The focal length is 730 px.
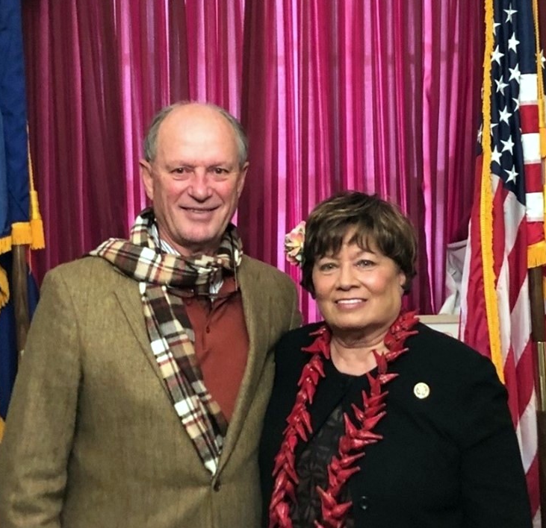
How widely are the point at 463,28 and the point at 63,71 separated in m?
1.45

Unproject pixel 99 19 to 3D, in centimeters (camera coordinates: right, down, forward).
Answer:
(-62, -88, 261)

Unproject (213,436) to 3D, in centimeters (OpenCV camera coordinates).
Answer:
(-13, 38, 159)

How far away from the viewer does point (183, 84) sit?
2.63 m

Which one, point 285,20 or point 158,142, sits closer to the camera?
point 158,142

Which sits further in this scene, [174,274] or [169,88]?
[169,88]

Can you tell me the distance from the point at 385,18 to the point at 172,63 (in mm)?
788

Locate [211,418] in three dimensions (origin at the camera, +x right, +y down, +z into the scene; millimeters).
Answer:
(-134, 338, 1594)

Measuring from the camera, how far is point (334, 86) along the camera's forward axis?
268cm

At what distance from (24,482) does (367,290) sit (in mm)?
837

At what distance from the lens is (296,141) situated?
106 inches

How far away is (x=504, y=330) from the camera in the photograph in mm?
2522

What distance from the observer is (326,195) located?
270 centimetres

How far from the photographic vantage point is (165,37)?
104 inches

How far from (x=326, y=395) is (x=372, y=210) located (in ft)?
1.41

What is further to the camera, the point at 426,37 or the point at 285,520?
the point at 426,37

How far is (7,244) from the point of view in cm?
240

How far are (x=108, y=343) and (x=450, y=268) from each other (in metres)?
1.52

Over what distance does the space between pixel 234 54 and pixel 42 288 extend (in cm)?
137

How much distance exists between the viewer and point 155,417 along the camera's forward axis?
1.55 metres

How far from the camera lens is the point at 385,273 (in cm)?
164
